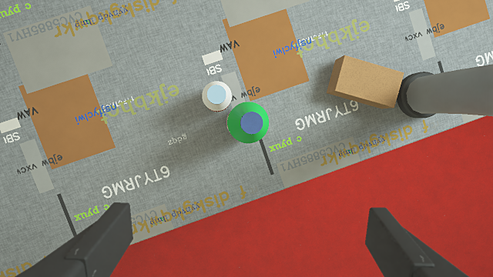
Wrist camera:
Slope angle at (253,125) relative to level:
0 deg
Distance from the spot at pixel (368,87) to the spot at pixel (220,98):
27.5 cm
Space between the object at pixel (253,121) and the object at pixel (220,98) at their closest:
0.9 cm
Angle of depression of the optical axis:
85 deg
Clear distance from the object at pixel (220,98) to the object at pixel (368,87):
18.7 cm
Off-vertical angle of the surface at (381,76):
90 deg
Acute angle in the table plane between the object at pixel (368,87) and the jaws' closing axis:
14 deg
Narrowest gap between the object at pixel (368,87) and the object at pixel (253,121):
14.1 cm
